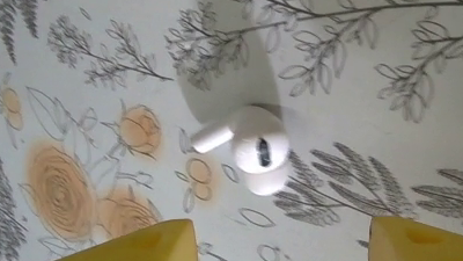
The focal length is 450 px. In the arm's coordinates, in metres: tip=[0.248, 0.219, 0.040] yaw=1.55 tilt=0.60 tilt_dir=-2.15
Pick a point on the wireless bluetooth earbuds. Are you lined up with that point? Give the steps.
Wireless bluetooth earbuds: pixel (252, 149)
Where the gripper would land if it went straight down: (336, 192)
Gap right in the picture ≈ -0.019 m
Gap up in the picture ≈ 0.012 m
Picture right, in the arm's axes = (cos(yaw), sin(yaw)) = (cos(1.55), sin(1.55)) = (0.021, 1.000)
Picture up, in the arm's axes = (-sin(yaw), cos(yaw)) = (-1.000, 0.021)
Move = gap right × picture right + gap up × picture up = -0.019 × (0.021, 1.000) + 0.012 × (-1.000, 0.021) = (-0.012, -0.019) m
Goal = tip + move = (0.248, 0.219) + (-0.012, -0.019) = (0.236, 0.200) m
Distance to move = √((-0.012)² + (-0.019)²) = 0.022 m
Lined up (within 0.02 m)? 0.022 ≥ 0.02, so no
